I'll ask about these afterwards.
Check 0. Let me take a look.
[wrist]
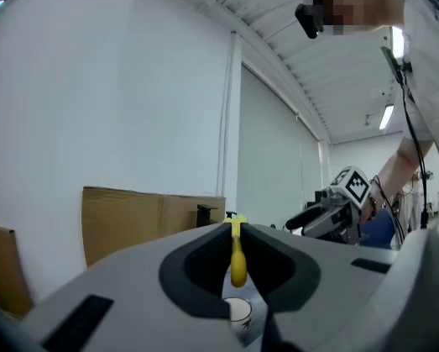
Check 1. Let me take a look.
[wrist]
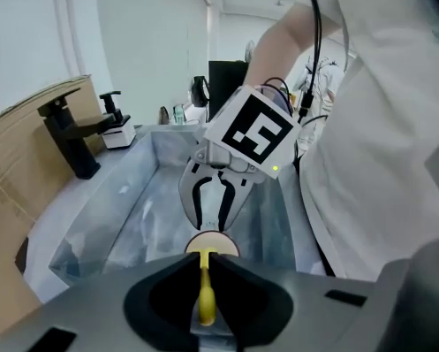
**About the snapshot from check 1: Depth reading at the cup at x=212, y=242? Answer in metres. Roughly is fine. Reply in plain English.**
The cup at x=212, y=242 sits about 0.2 m away.

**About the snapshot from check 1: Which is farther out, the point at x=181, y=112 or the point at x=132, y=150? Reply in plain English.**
The point at x=181, y=112 is the more distant one.

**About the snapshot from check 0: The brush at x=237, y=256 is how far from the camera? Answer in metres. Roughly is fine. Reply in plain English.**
0.1 m or so.

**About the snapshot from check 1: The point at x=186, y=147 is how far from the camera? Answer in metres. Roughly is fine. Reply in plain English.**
Roughly 0.4 m from the viewpoint.

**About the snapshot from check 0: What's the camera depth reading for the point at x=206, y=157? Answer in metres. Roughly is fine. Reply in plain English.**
Roughly 0.7 m.

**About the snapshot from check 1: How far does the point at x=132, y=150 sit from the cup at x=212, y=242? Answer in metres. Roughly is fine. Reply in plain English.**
It's about 0.3 m.

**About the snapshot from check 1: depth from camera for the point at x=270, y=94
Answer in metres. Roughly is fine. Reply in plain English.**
The depth is 0.2 m.

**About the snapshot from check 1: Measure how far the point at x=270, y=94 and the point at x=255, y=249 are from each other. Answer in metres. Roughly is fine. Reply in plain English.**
It comes to 0.3 m.

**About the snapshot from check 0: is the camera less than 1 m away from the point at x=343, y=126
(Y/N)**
N

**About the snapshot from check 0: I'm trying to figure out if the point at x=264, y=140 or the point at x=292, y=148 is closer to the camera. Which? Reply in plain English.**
The point at x=264, y=140, I think.

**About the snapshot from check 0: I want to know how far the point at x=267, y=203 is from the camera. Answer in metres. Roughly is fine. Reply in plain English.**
It's 1.3 m away.

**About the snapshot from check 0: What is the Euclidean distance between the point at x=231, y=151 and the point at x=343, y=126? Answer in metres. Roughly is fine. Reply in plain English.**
4.2 m or so.

